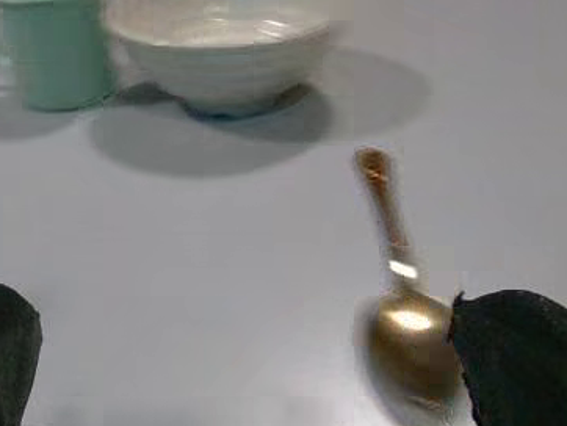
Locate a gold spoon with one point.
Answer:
(401, 287)

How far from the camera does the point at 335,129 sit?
1.320 feet

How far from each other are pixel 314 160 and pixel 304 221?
0.203 feet

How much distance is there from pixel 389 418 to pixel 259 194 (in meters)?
0.153

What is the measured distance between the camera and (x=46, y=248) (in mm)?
309

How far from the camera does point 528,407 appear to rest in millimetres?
83

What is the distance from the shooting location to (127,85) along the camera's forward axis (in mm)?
465

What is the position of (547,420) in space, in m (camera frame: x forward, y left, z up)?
(0.079, -0.031, -0.025)

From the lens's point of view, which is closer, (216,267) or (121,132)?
(216,267)

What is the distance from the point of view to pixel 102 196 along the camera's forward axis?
1.145 ft

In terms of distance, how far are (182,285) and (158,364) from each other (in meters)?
0.047

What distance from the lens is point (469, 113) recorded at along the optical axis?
41.2cm

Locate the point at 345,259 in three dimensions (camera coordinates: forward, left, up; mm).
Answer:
(295, -27, -22)

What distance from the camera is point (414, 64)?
0.478 m

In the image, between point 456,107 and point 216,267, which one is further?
point 456,107

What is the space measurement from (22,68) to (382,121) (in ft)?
0.787

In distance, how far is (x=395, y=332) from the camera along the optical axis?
9.21 inches

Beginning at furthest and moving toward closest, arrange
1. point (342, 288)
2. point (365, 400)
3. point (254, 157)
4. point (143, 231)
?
1. point (254, 157)
2. point (143, 231)
3. point (342, 288)
4. point (365, 400)
